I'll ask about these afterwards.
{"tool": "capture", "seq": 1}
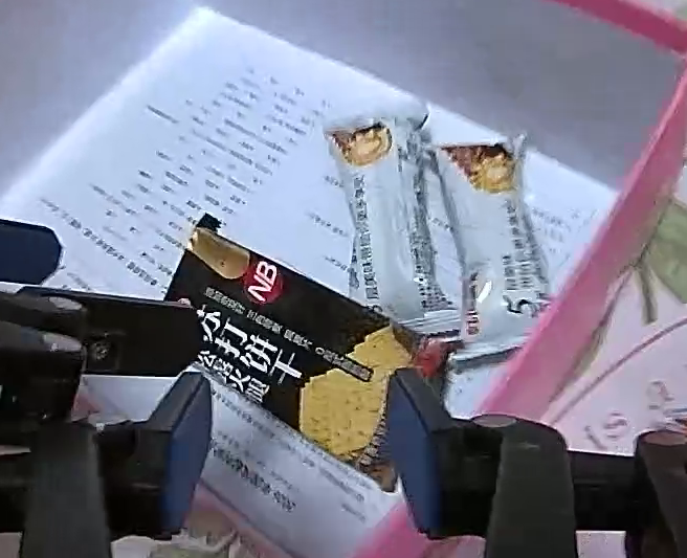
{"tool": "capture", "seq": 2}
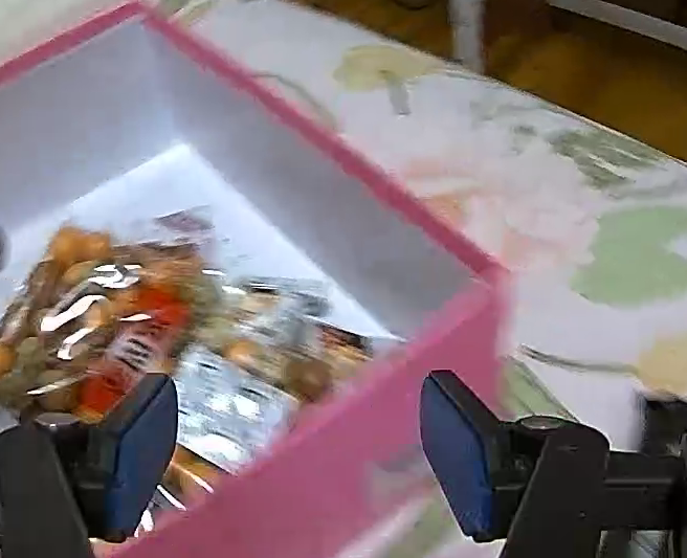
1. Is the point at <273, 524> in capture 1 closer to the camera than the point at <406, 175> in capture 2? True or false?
true
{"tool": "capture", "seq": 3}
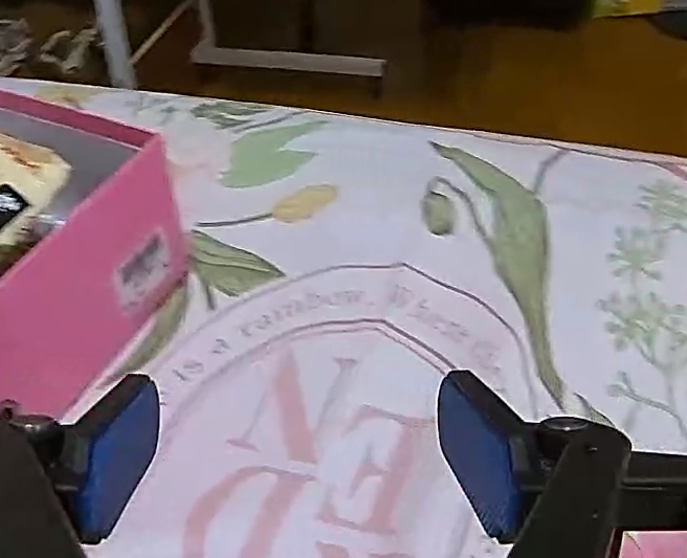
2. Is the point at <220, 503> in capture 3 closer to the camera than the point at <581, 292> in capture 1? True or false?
false
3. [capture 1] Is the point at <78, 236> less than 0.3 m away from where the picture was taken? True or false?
false
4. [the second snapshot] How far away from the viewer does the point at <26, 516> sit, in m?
0.076
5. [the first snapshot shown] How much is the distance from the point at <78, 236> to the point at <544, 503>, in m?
0.327
